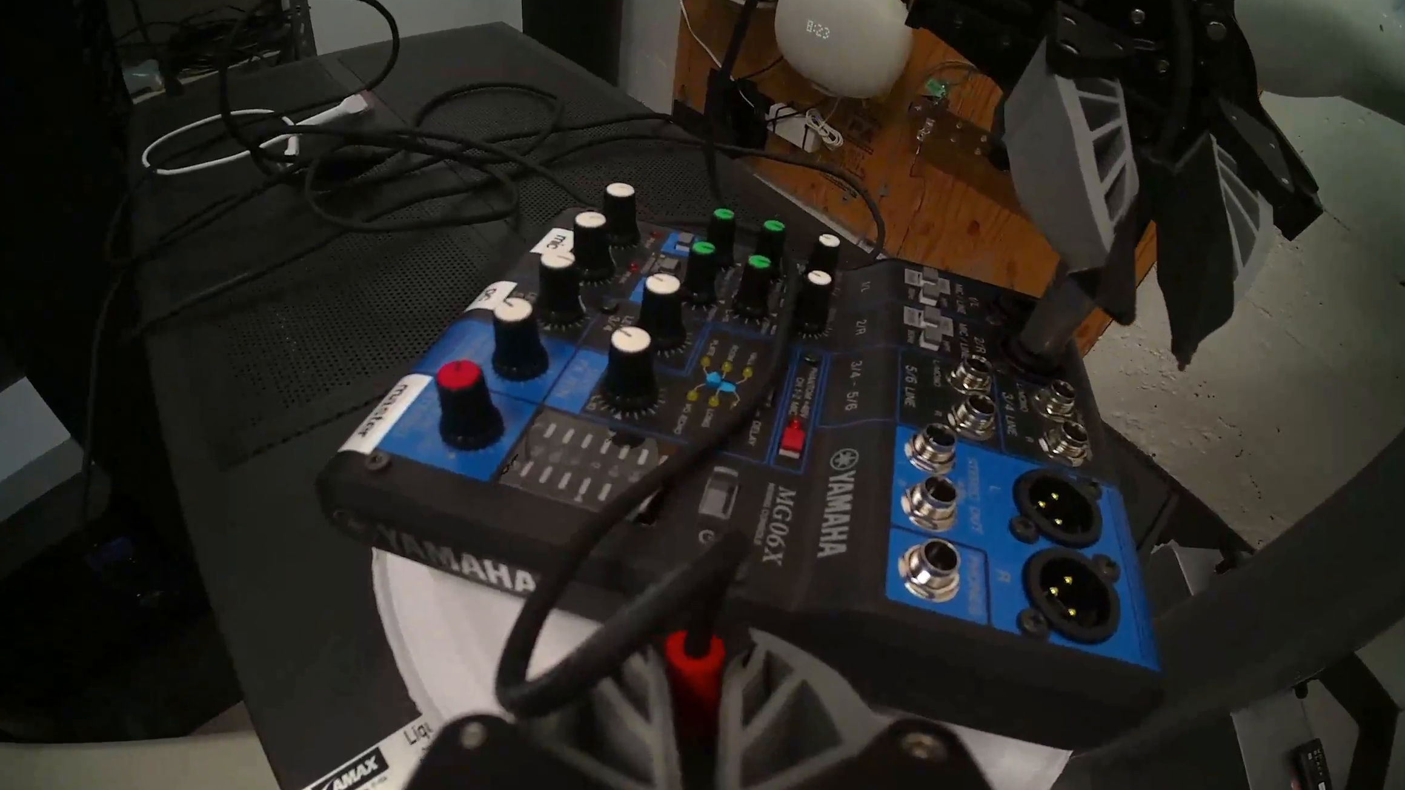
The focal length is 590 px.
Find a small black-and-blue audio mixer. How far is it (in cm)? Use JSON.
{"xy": [921, 487], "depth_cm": 13.3}
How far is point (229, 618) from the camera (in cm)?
15.3
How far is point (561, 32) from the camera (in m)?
1.413
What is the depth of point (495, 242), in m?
0.276
